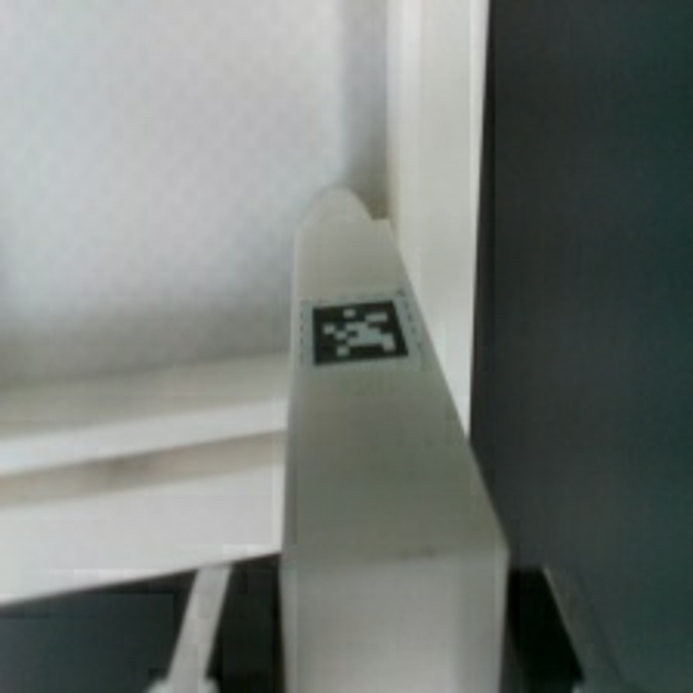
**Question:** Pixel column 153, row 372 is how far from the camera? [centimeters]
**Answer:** 18.9

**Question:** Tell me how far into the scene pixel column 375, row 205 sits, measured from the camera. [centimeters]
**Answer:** 18.8

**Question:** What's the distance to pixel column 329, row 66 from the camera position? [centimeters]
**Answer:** 17.6

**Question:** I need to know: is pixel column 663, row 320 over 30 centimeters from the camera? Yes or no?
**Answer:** No

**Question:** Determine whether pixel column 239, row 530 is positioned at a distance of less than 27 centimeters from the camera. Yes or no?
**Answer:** Yes

